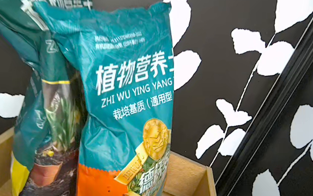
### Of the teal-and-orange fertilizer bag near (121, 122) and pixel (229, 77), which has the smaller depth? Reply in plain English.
The nearer one is the teal-and-orange fertilizer bag near (121, 122).

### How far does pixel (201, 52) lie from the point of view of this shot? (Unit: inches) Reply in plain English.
Somewhere near 20.4 in.

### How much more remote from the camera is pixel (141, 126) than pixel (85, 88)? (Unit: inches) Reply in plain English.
Just about 2.5 in.

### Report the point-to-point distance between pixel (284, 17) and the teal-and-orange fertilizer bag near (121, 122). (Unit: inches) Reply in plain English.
About 16.8 in.

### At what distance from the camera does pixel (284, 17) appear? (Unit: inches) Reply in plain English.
Estimated at 21.6 in.

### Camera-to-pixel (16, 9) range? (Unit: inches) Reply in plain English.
I'd say 9.0 in.

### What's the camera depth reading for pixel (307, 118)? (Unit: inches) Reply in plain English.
Close to 21.5 in.

